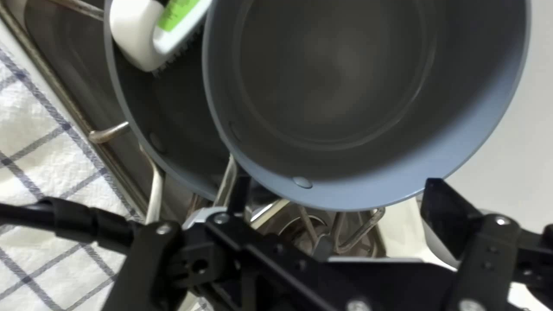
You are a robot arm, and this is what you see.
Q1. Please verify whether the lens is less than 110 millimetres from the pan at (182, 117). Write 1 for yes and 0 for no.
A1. 0

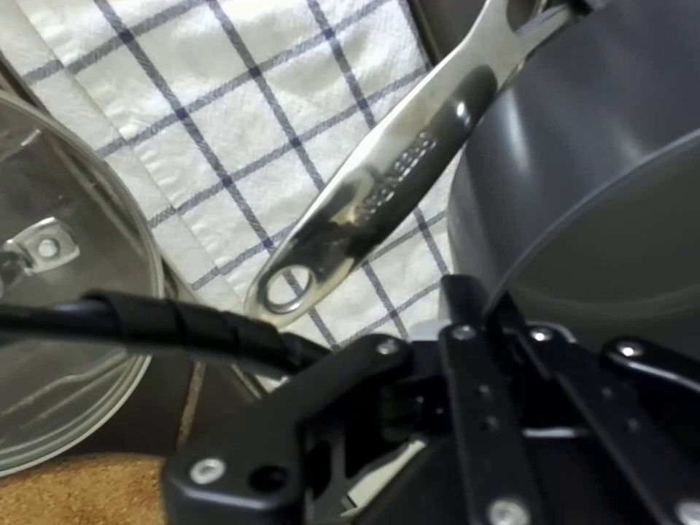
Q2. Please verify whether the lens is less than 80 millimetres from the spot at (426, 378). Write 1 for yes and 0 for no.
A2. 0

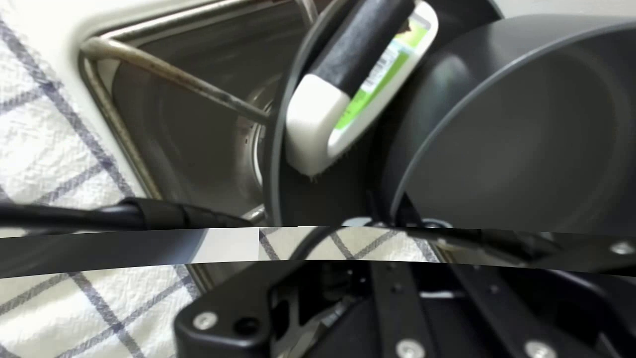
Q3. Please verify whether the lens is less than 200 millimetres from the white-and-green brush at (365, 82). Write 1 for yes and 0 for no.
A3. 1

